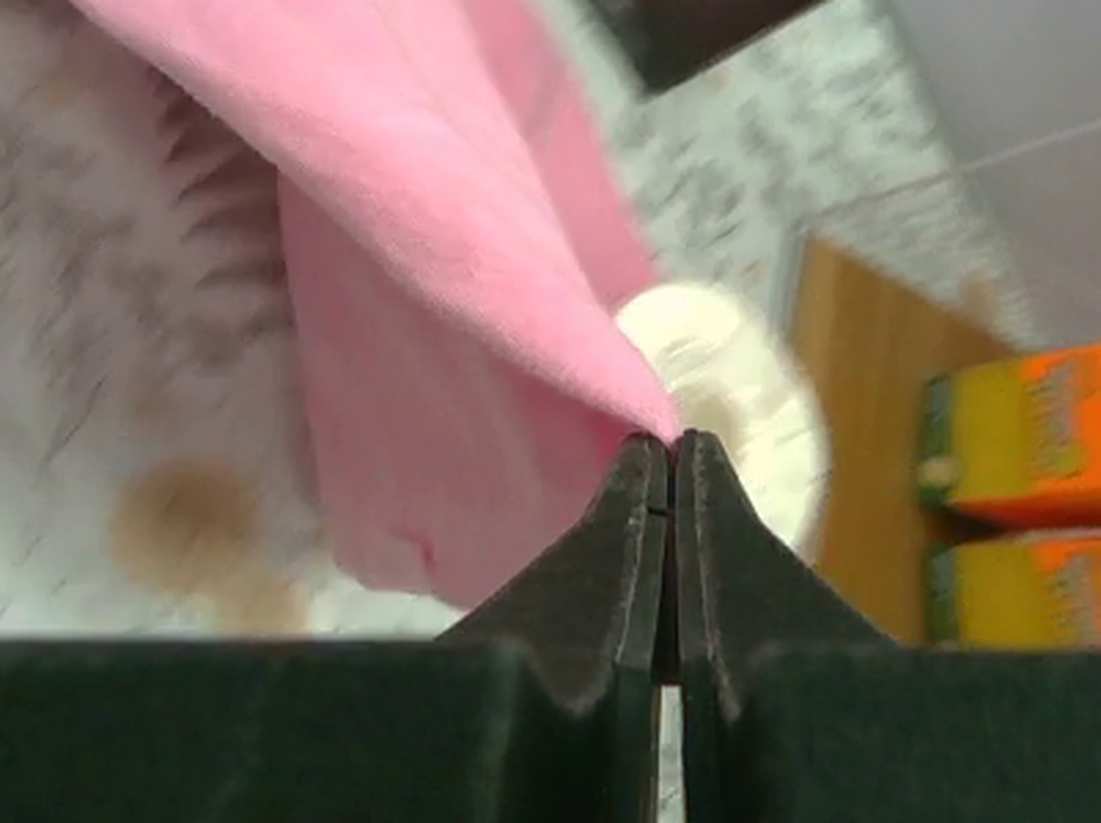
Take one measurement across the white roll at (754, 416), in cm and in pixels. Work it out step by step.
Actual span ~ 10.0 cm
Opposite edges: (667, 286), (820, 514)
Span in the image = sqrt((820 - 667)**2 + (514 - 286)**2) = 275 px
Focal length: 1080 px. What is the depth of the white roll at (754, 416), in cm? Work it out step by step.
Depth = focal length * actual span / span in the image = 1080 * 10.0 / 275 = 39.3 cm
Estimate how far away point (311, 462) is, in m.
0.38
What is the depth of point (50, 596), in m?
0.33
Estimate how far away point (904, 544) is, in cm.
54.7
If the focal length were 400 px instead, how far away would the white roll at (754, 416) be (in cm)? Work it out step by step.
Depth = focal length * actual span / span in the image = 400 * 10.0 / 275 = 14.5 cm
